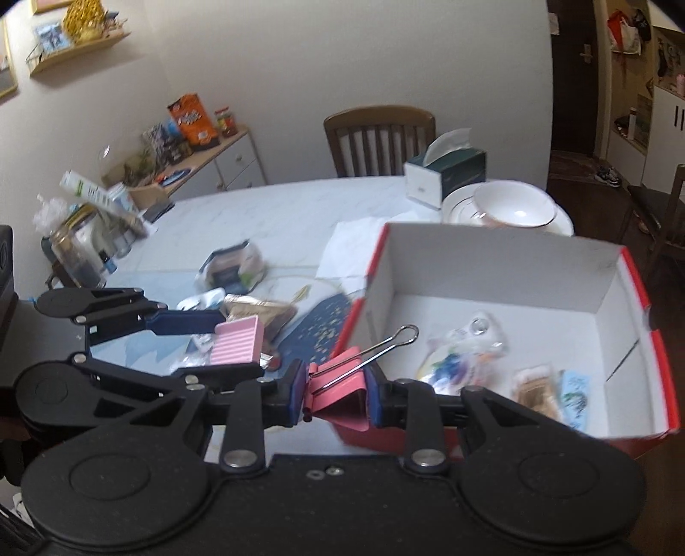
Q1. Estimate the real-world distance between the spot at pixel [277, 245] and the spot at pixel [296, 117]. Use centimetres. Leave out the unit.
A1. 91.8

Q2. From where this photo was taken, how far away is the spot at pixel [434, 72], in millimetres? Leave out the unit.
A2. 933

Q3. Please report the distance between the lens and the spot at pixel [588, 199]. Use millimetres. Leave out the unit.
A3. 1676

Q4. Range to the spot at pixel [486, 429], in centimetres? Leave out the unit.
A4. 6.3

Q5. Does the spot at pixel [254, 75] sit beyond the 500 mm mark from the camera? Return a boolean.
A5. true

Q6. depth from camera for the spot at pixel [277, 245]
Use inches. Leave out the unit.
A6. 21.7

